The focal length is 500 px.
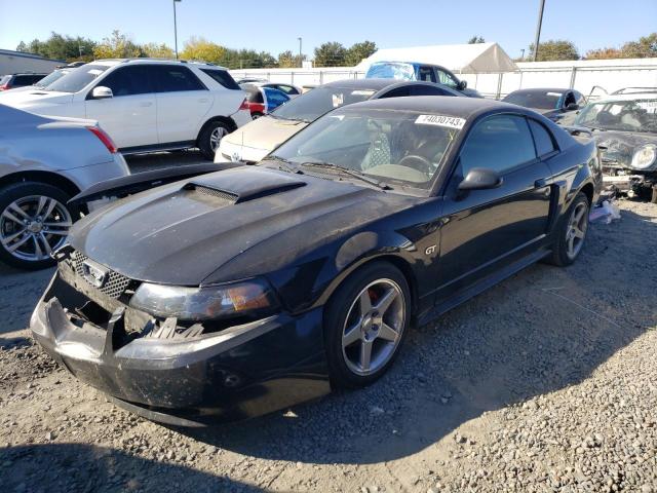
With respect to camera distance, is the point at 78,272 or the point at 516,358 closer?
the point at 78,272

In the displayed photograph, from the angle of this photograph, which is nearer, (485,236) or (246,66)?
(485,236)

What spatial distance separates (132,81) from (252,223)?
711 centimetres

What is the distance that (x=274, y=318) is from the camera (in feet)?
7.43

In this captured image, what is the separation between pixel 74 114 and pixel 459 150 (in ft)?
22.2

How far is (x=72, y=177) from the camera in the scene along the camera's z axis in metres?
4.51

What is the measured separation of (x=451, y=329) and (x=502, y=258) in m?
0.69

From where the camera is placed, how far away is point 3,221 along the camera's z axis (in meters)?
4.21

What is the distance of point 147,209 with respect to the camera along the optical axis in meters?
2.96

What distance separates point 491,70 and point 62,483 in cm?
3502

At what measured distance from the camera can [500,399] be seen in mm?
2826

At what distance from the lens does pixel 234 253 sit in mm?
2359

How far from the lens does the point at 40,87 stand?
29.2 ft

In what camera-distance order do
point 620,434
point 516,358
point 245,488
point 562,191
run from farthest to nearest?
point 562,191 → point 516,358 → point 620,434 → point 245,488

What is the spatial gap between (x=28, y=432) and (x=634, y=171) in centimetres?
759

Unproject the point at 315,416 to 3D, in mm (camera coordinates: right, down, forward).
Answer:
(-68, 895, 2625)

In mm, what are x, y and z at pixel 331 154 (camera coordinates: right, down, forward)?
(19, -677, 3670)

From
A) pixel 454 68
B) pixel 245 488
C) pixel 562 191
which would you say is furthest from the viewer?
pixel 454 68

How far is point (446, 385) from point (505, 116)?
2.19 m

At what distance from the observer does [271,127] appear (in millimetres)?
6785

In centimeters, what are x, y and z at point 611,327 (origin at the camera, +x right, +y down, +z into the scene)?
(210, 60, 369)

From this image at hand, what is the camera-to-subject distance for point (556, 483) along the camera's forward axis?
7.32ft
